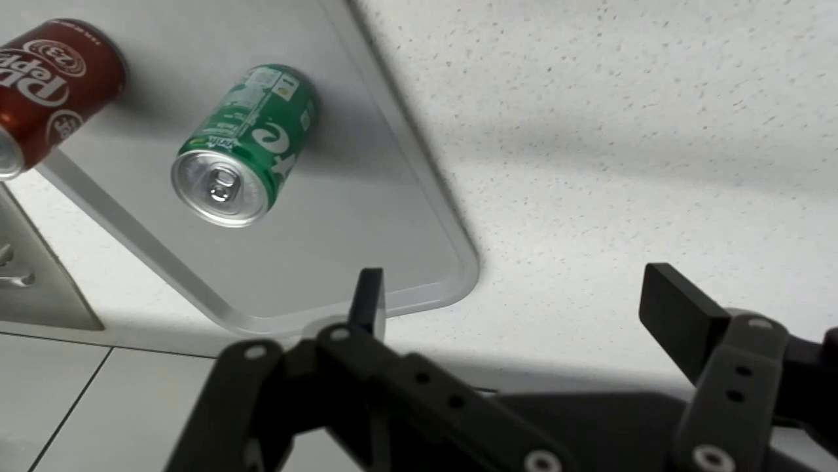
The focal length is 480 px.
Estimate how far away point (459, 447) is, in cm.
7.7
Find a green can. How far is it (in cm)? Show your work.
Position in the image: (239, 151)
Edges: (212, 112), (287, 177)
Span in the image = √((287 − 212)² + (177 − 112)²) = 99 px
Real span ≈ 5.4 cm
Distance from the camera = focal length × real span ÷ span in the image = 480 × 5.4 ÷ 99 = 26.2 cm
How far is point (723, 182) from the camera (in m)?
0.351
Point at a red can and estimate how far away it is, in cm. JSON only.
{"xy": [62, 63], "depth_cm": 28.7}
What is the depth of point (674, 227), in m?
0.384
